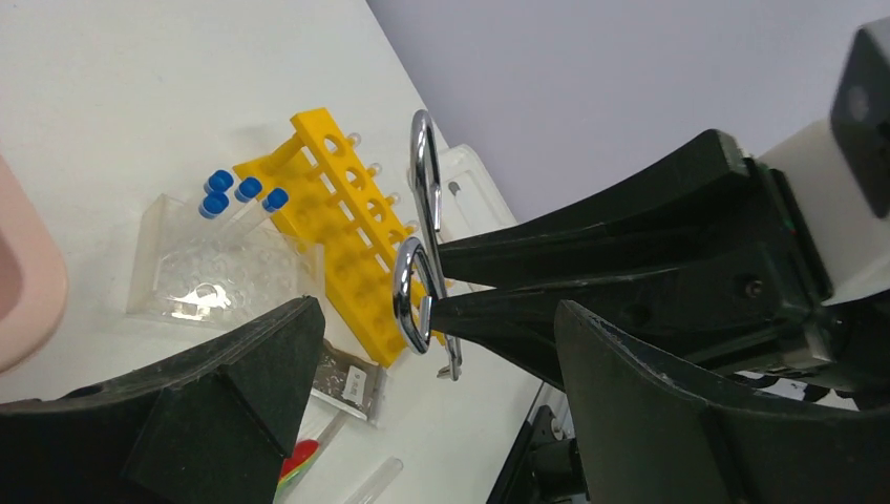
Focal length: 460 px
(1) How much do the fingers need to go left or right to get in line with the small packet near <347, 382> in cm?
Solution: Left 8.6 cm.
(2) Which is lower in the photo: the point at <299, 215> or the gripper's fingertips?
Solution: The gripper's fingertips.
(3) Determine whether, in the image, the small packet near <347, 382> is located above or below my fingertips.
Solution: Below.
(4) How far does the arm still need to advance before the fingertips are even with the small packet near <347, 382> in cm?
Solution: 8.3 cm.
